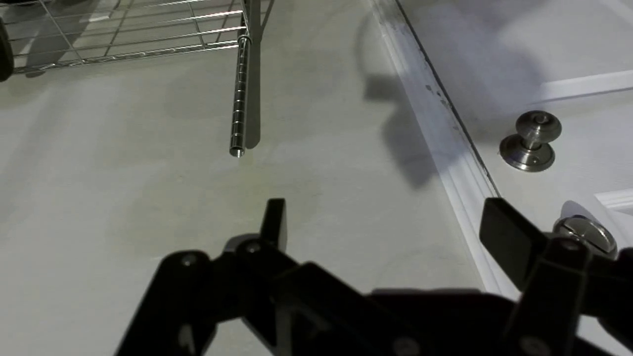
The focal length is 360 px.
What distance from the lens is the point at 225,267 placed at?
0.115 m

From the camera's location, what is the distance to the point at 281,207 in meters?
0.150

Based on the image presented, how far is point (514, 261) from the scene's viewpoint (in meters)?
0.136
